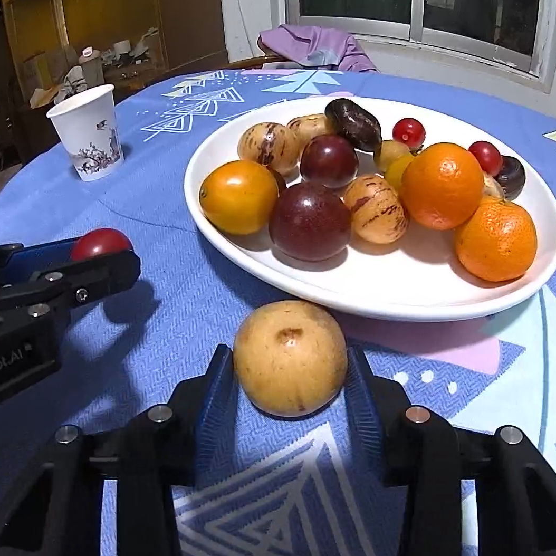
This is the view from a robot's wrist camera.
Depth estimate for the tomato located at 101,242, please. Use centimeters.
Around 12.9 centimeters.
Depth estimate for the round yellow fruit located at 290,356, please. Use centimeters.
Around 10.8 centimeters.
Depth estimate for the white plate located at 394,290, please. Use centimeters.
Around 15.8 centimeters.
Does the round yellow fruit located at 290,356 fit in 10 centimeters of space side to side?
yes
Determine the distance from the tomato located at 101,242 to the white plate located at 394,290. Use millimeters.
I'd say 143 millimeters.
